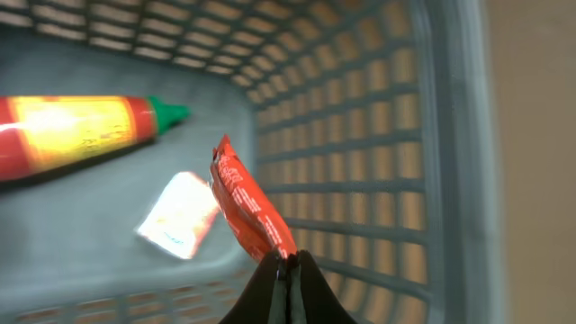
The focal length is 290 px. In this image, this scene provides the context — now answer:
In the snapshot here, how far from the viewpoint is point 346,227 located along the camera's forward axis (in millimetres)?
241

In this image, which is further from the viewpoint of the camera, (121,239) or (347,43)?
(121,239)

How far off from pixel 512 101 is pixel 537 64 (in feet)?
0.188

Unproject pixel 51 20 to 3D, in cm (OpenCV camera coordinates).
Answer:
(-18.9, -11.4, 23.1)

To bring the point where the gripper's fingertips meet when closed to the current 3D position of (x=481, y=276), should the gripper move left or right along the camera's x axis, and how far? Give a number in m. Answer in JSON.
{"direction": "right", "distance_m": 0.114}

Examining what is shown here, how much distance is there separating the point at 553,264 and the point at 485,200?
0.408 meters

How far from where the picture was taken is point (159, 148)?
1.006 ft

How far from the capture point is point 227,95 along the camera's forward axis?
34.8cm

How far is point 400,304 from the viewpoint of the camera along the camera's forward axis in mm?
198

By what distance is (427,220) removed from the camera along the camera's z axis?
19.0 cm

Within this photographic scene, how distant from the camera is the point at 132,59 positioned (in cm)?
29.4

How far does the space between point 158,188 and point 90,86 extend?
0.116 m

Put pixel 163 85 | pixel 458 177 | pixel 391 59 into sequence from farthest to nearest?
pixel 163 85, pixel 391 59, pixel 458 177

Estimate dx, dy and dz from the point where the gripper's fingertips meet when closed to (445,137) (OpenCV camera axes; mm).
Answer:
(99, -50, 86)

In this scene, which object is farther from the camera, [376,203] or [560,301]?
[560,301]

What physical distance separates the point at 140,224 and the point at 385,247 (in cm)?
23.0

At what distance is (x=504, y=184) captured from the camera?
47.2 cm

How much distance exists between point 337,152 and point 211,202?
0.157 metres

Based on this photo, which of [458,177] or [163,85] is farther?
[163,85]

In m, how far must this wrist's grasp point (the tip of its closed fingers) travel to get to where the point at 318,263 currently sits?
0.181

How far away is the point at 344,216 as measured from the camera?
24.4 centimetres

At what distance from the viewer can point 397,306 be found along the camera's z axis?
0.652 ft

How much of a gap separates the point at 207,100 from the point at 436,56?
243mm

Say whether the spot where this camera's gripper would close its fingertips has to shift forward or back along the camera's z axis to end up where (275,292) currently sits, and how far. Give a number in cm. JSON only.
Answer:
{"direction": "back", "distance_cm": 2.3}

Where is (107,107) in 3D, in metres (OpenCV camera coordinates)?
(-0.152, -0.047, 0.243)

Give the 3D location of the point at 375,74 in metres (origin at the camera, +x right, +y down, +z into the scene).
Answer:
(0.064, -0.065, 0.215)

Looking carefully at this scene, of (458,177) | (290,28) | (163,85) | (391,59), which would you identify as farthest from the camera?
(163,85)
